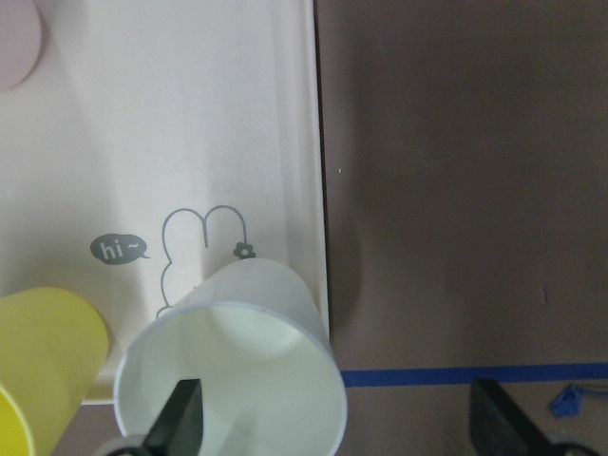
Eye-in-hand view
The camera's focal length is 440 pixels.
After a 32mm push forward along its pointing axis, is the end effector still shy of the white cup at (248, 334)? yes
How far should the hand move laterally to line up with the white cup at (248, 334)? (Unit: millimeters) left 43
